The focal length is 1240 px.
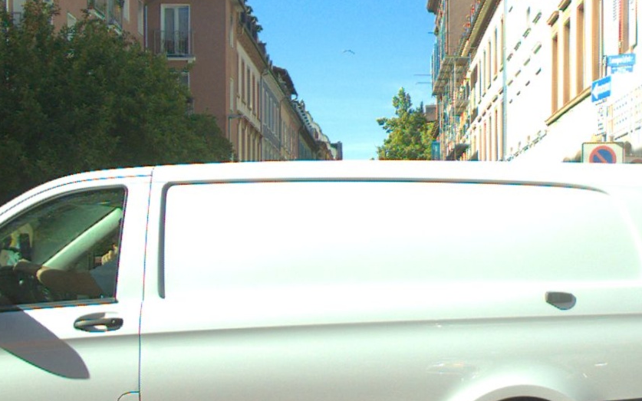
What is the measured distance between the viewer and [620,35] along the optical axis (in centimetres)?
2421

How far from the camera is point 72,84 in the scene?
28.8 meters

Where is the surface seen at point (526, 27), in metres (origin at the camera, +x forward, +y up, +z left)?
(40.10, 5.37, -6.69)

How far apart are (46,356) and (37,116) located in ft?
72.3

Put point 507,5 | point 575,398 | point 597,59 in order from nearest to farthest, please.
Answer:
point 575,398 → point 597,59 → point 507,5

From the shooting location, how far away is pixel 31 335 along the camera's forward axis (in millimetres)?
6305

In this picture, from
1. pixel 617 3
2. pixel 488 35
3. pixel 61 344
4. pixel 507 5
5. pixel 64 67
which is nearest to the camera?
pixel 61 344

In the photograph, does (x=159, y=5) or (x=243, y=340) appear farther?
(x=159, y=5)

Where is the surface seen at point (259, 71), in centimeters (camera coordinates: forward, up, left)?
(7149, 698, 342)

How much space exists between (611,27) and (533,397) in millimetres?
20175

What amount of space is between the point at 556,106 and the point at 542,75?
90.0 inches

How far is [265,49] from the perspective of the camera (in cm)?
7269

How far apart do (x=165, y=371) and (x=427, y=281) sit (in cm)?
135

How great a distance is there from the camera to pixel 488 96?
178ft

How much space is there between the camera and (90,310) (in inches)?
247

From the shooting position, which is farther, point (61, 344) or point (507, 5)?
point (507, 5)

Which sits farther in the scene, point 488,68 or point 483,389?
point 488,68

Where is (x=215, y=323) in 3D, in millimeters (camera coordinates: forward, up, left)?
(6124, -573, 514)

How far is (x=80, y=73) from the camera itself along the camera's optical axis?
30.0 m

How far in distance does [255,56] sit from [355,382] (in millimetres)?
62215

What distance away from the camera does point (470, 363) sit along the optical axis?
19.2 feet

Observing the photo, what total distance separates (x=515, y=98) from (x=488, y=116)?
10.9 metres

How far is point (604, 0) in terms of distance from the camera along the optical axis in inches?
1000
